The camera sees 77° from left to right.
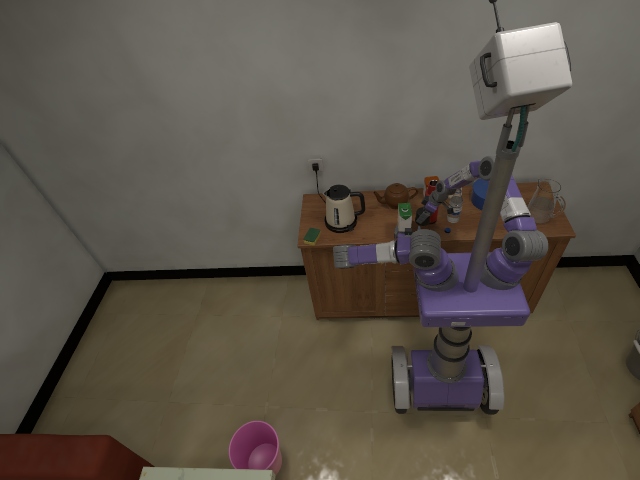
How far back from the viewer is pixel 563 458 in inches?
80.73

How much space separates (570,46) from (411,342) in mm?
1776

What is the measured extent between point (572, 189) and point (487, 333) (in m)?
0.99

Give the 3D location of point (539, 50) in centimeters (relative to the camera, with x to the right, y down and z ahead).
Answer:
(48.7, -42.0, 89.5)

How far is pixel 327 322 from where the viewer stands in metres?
2.74

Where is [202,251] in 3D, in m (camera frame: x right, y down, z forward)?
(-0.844, 0.083, 2.902)

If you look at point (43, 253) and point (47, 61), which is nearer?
point (47, 61)

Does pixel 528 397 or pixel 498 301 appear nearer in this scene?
pixel 498 301

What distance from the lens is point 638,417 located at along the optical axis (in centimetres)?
204.1

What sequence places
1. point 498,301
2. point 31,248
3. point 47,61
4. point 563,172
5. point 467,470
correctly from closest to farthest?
point 498,301 → point 47,61 → point 467,470 → point 563,172 → point 31,248

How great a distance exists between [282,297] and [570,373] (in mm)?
1849

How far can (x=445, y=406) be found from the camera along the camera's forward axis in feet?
6.95

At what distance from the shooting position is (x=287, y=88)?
196.1cm

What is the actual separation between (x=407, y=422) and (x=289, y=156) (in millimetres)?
1622

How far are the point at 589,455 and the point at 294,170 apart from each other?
214.4 cm

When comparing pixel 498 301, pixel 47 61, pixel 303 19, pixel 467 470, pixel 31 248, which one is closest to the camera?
pixel 498 301

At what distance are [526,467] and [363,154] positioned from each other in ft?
5.97

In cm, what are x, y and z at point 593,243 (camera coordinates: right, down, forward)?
(179.6, 2.3, 265.2)

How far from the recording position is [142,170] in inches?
93.66

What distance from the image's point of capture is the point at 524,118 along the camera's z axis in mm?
982

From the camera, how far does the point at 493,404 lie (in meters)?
2.01

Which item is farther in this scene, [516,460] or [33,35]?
[516,460]

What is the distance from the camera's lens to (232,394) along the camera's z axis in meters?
2.47
